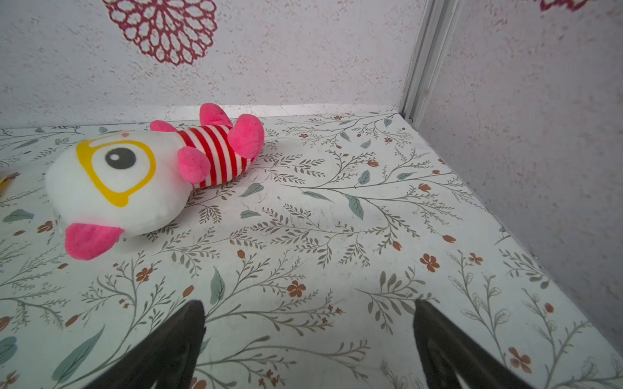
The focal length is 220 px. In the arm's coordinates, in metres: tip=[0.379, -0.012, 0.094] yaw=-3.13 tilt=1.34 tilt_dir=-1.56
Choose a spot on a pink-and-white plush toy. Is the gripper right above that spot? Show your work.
Pink-and-white plush toy: at (135, 178)
Where the gripper would land: (310, 369)
Offset right in the picture ≈ -0.146 m
Offset up in the picture ≈ 0.108 m
Picture right, in the arm's axes = (cos(yaw), sin(yaw)) = (cos(-3.13), sin(-3.13)) = (-1.000, -0.012)
Picture up, in the arm's axes = (-sin(yaw), cos(yaw)) = (0.012, -1.000)
Move = offset right × picture right + offset up × picture up = -0.146 × (-1.000, -0.012) + 0.108 × (0.012, -1.000) = (0.147, -0.106) m
Goal = tip + move = (0.379, -0.012) + (0.147, -0.106) = (0.526, -0.118) m
Distance to move = √(0.147² + (-0.106)²) = 0.181 m
Lined up (within 0.02 m)? 0.181 ≥ 0.02, so no
